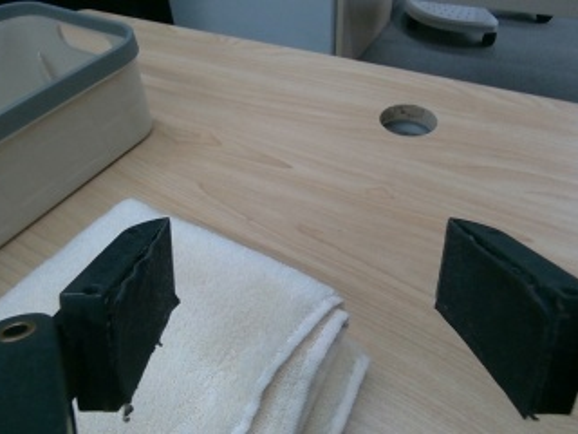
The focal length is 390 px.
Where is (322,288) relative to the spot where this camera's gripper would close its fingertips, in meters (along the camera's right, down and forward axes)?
(0.011, 0.026, 0.068)

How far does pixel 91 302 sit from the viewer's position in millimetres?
62

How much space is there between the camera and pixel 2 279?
0.840 feet

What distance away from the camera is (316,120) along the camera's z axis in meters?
0.360

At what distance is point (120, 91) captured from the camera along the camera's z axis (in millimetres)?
305

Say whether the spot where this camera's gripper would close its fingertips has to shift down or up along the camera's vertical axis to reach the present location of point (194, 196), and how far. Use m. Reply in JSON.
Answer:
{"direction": "up", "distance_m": 0.023}

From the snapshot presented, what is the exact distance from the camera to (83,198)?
307 millimetres

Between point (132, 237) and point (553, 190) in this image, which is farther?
point (553, 190)

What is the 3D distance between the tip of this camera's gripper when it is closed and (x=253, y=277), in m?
0.078

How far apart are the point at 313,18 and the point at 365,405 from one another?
4.627 feet

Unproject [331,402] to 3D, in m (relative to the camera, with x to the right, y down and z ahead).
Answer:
(0.019, 0.081, 0.173)

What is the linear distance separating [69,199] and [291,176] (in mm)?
179

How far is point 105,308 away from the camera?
0.204ft

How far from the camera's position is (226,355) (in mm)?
170

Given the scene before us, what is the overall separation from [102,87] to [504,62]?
162.5 cm

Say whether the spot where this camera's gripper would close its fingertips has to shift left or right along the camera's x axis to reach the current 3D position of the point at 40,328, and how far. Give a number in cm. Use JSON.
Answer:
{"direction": "left", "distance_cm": 4.4}

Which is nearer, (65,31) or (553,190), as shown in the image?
(553,190)

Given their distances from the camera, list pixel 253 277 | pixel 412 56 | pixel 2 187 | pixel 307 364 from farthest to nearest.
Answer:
pixel 412 56
pixel 2 187
pixel 253 277
pixel 307 364

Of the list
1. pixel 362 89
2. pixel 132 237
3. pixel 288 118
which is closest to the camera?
pixel 132 237

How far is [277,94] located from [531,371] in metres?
0.362

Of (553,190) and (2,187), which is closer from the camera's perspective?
(2,187)

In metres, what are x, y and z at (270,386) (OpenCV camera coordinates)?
(-0.008, 0.069, 0.159)

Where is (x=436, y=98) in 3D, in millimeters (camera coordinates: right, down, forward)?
(139, -112, 376)

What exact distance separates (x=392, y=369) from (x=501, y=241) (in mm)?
145

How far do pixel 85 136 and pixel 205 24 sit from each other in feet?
4.465

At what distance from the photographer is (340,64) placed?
43.0 centimetres

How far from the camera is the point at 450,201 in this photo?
0.934 feet
